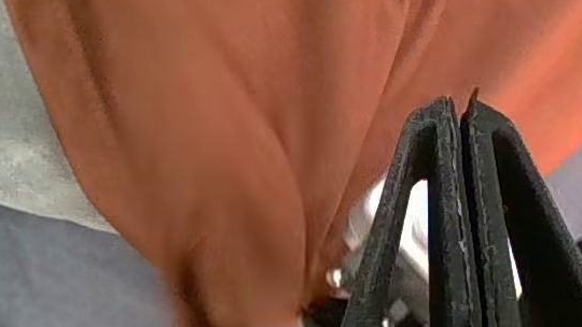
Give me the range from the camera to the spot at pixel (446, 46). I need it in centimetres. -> It's about 34.2 cm away.
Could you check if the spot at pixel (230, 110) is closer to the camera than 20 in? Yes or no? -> Yes.
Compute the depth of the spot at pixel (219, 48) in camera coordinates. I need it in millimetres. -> 291 mm from the camera.
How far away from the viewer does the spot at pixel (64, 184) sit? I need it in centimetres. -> The spot at pixel (64, 184) sits about 29.5 cm away.
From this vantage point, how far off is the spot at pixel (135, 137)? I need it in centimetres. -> Estimated at 28.8 cm.
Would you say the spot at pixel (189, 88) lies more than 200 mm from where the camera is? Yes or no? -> Yes.
